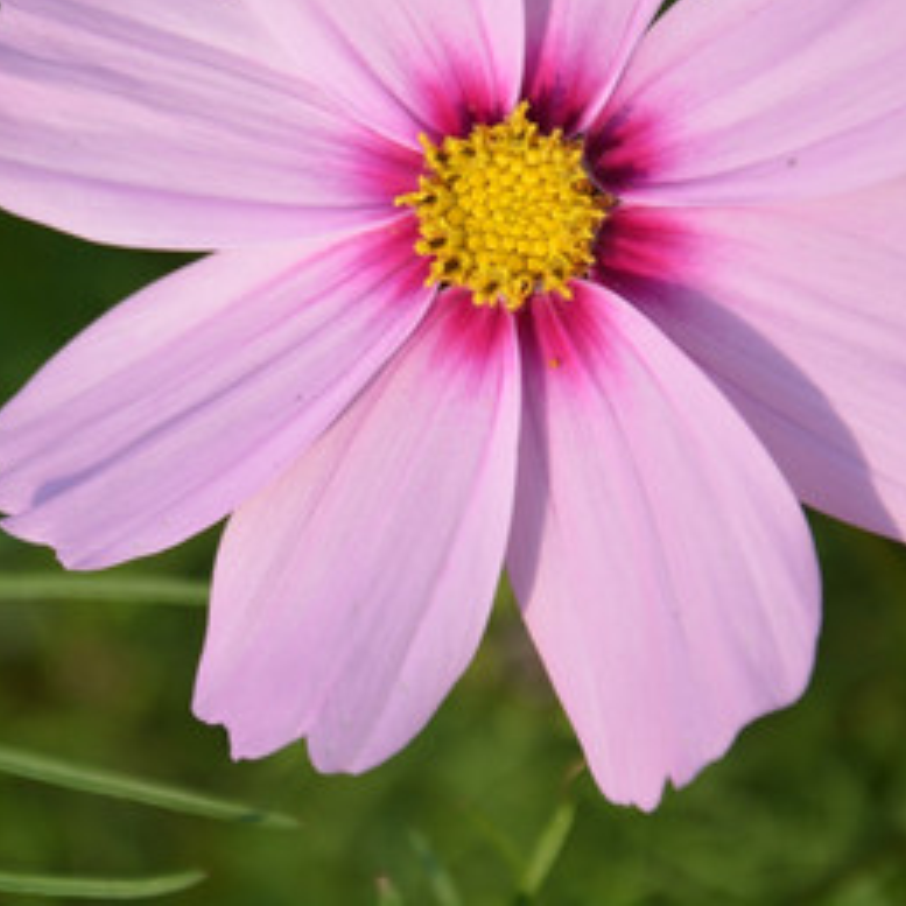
Would you mind estimating how wide the flower petal at <652, 550> is (cm)? Reply in plain English. Roughly 2 centimeters.
length the flower petal at <652, 550> please
I need it in cm. Reply in plain English. I'd say 3 centimeters.
Estimate the distance between the camera and the flower petal at <652, 550>. I need it in cm. Reply in plain English. About 19 centimeters from the camera.
